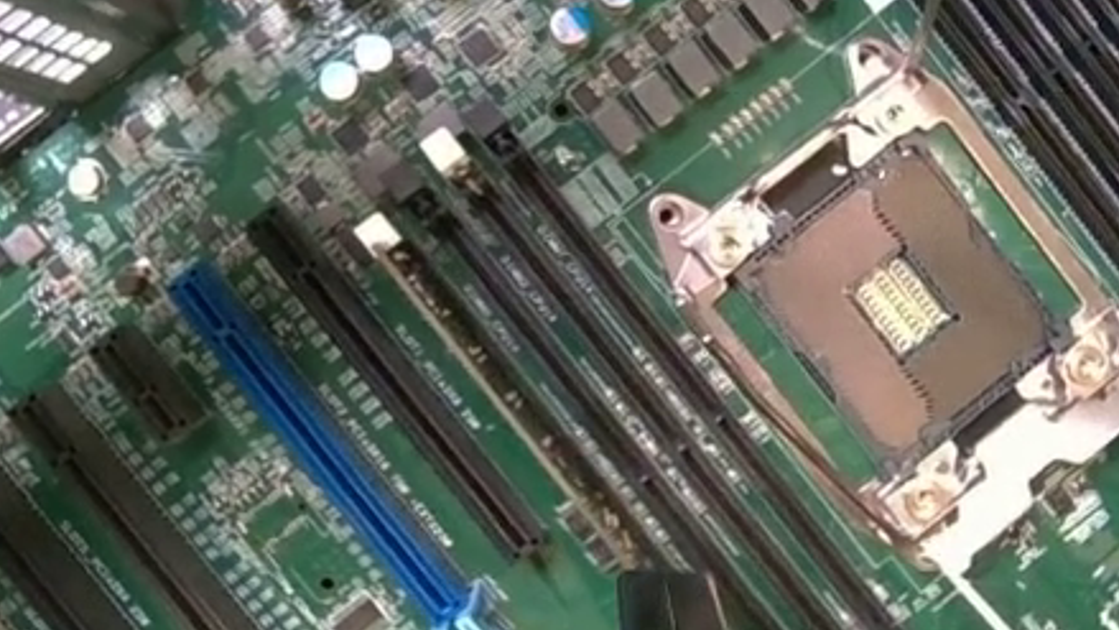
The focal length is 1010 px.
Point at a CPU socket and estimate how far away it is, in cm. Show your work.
Location: (901, 276)
Edges: (783, 157), (1037, 475)
Span in pixels = sqrt((1037 - 783)^2 + (475 - 157)^2) = 407 px
True span: about 8.7 cm
Distance from the camera = focal length * true span / span in pixels = 1010 * 8.7 / 407 = 21.6 cm
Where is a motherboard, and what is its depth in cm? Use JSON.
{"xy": [266, 496], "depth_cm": 21.5}
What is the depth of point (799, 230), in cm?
21.8
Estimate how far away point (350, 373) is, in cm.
21.6
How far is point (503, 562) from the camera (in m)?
0.22
